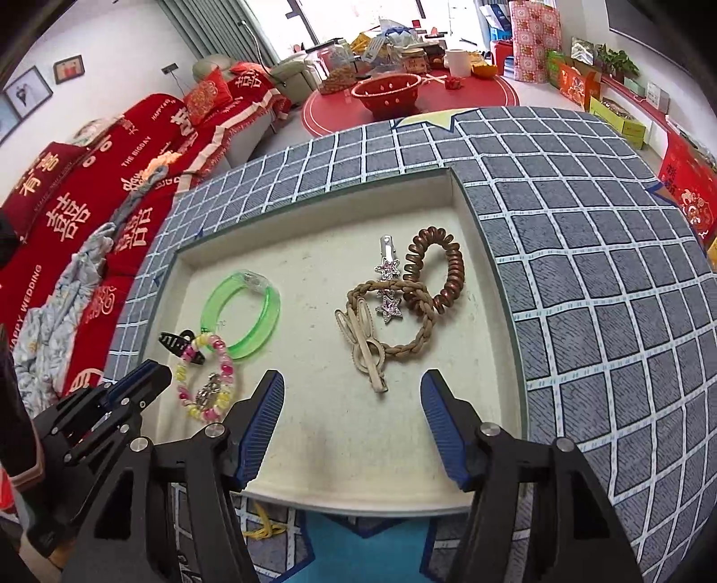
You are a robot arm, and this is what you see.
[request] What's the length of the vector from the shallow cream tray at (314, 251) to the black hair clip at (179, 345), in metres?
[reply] approx 0.140 metres
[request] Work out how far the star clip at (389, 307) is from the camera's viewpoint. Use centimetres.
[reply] Approximately 17.1 centimetres.
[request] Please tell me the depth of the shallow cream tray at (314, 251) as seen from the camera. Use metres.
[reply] 0.223 metres, roughly.
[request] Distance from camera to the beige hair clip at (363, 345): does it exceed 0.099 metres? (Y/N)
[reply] Y
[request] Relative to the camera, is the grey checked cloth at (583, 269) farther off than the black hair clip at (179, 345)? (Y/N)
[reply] N
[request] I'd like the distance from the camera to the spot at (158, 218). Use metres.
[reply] 0.821 metres from the camera.
